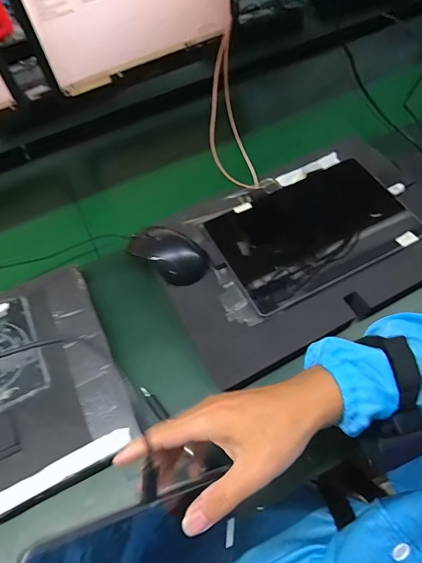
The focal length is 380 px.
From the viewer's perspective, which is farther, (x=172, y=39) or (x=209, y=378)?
(x=172, y=39)

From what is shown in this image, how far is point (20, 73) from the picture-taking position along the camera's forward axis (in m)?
0.851

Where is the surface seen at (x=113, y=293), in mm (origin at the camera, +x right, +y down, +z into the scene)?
(-135, 18, 527)

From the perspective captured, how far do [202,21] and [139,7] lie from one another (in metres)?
0.111

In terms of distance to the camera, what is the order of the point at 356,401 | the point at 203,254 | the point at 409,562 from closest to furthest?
the point at 356,401 → the point at 409,562 → the point at 203,254

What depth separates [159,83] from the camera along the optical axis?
2.470ft

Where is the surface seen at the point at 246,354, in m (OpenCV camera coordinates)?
(0.044, 0.090, 0.451)

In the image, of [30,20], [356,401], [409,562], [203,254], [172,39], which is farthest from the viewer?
[172,39]

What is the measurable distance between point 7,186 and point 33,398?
1.552 ft

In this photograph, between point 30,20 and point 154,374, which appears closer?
point 154,374

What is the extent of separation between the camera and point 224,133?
0.570 m

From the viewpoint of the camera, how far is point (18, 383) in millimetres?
433

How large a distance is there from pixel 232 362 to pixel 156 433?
0.176 meters

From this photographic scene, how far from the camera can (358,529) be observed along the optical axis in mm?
407

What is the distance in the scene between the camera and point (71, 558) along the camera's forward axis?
21.1 cm

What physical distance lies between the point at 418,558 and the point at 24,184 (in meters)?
0.813

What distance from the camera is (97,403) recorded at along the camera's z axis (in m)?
0.415

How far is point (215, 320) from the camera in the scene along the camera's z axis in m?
0.463

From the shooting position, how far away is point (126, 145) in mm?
718

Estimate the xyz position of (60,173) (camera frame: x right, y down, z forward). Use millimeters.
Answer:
(-284, -201, 744)

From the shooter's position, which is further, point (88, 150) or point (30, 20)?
point (88, 150)

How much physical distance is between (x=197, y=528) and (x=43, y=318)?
326 mm

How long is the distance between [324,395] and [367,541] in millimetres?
227
